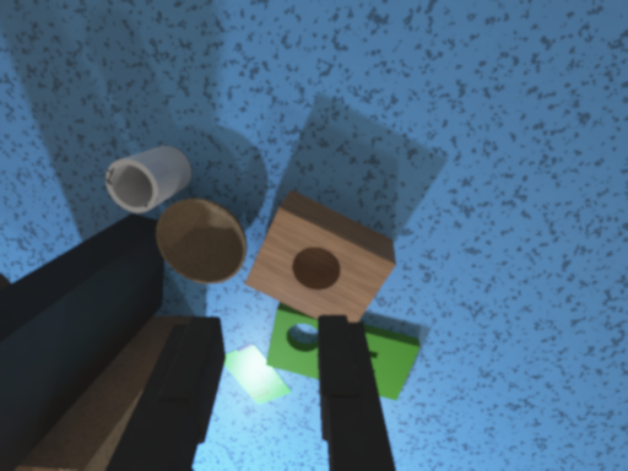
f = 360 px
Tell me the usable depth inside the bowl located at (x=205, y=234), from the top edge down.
3.2 cm

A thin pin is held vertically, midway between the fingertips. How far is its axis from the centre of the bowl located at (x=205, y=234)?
14.6 cm

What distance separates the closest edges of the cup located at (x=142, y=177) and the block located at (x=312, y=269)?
9.3 cm

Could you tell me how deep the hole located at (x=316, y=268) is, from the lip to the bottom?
2.5 cm

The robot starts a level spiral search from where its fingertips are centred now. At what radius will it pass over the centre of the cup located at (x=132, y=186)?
16.5 cm

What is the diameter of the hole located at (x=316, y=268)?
4.3 cm

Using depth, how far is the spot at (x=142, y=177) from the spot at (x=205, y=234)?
8.0 cm

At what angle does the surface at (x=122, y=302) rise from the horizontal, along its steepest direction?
90°

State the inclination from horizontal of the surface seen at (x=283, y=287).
0°

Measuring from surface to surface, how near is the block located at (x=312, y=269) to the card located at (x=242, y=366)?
10.9 cm

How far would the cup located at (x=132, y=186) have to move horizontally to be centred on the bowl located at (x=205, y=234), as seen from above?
7.3 cm

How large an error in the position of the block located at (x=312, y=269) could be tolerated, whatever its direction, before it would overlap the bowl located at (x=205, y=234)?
1.0 cm

